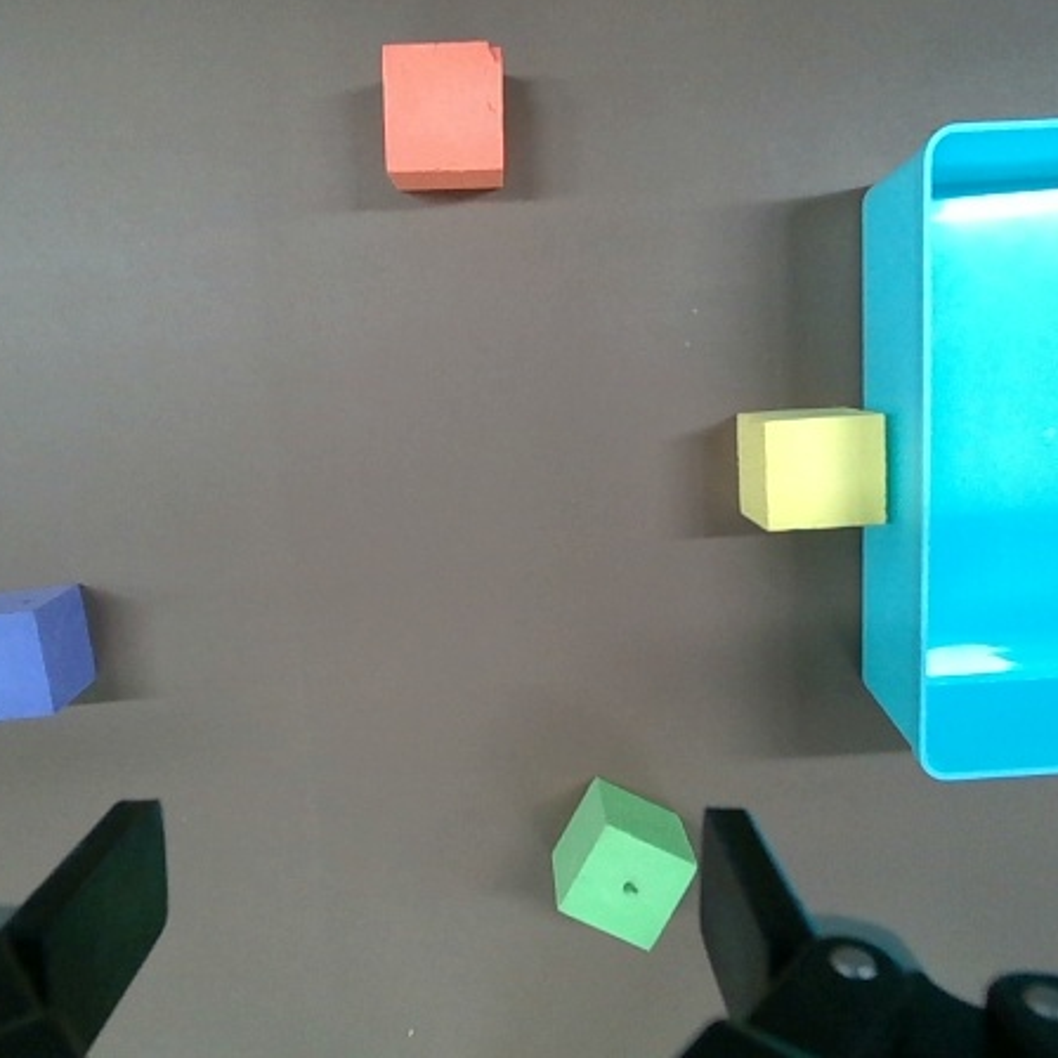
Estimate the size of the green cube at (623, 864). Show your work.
Actual size ≈ 8.1 cm
Endpoints: (593, 926), (654, 803)
Apparent size = √((654 - 593)² + (926 - 803)²) = 137 px
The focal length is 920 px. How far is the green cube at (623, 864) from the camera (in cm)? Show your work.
Distance = focal length × actual size / apparent size = 920 × 8.1 / 137 = 54.4 cm
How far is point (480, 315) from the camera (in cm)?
52.8
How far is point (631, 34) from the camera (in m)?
0.504
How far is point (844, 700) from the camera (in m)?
0.565
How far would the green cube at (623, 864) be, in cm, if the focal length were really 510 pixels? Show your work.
Distance = focal length × actual size / apparent size = 510 × 8.1 / 137 = 30.2 cm
